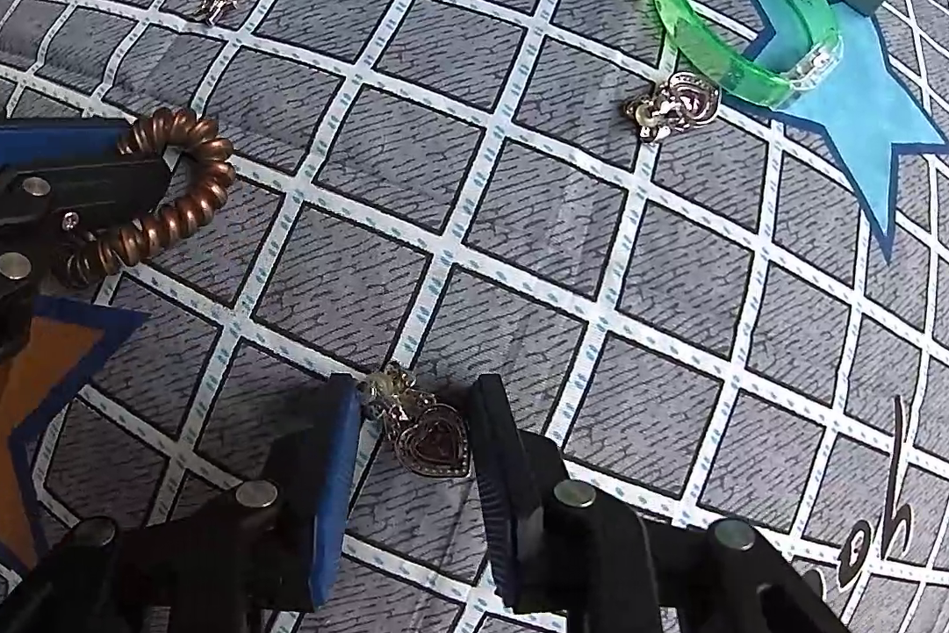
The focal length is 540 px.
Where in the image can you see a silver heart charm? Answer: [431, 440]
